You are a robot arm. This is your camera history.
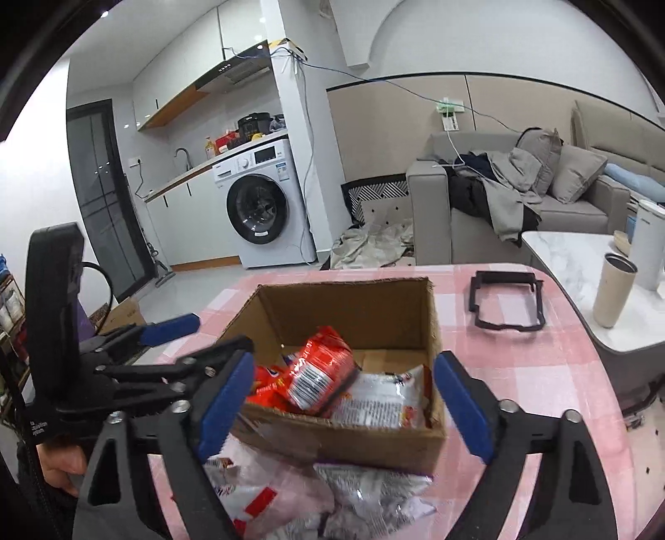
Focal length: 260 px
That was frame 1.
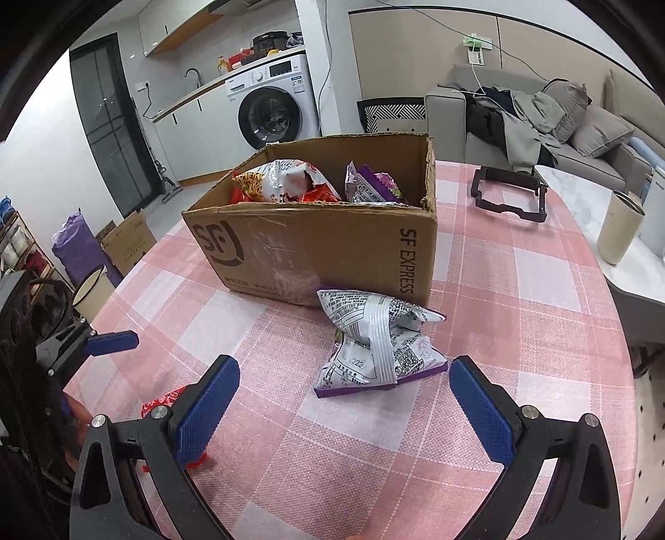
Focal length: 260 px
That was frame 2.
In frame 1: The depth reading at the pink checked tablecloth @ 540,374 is 23.3cm.
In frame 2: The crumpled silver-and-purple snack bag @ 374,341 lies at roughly 14.7cm from the camera.
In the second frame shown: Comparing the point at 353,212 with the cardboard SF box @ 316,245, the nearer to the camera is the point at 353,212.
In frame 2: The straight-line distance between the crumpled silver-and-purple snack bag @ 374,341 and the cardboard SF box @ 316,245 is 7.6cm.
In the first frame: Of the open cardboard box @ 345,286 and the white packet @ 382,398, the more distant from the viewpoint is the open cardboard box.
